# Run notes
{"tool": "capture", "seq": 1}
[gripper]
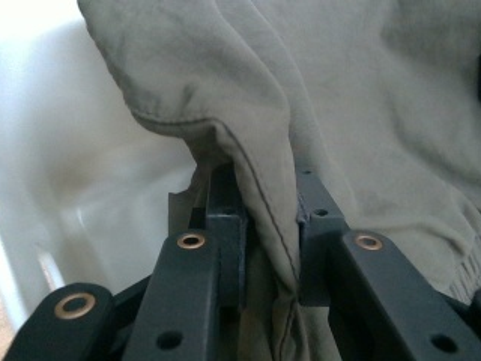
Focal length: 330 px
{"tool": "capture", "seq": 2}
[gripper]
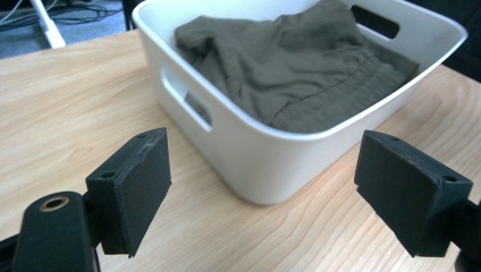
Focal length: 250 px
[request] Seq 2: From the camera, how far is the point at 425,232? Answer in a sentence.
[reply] The point at 425,232 has a depth from the camera of 6.9 centimetres.
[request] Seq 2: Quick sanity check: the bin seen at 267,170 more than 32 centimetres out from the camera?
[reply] No
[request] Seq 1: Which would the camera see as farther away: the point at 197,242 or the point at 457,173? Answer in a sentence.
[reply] Of the two, the point at 197,242 and the point at 457,173, the farther is the point at 457,173.
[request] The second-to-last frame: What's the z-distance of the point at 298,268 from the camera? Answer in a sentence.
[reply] Along the camera's viewing axis, the point at 298,268 is 7.7 centimetres out.
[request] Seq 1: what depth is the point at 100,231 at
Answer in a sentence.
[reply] The point at 100,231 appears at a camera distance of 15.9 centimetres.
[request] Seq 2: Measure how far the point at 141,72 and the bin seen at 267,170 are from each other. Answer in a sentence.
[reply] The point at 141,72 and the bin seen at 267,170 are 22.5 centimetres apart.
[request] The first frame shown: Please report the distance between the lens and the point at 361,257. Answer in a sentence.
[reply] The camera depth at the point at 361,257 is 6.6 centimetres.
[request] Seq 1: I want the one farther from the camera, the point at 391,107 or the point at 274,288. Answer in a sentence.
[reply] Between the point at 391,107 and the point at 274,288, the greater distance from the camera belongs to the point at 391,107.
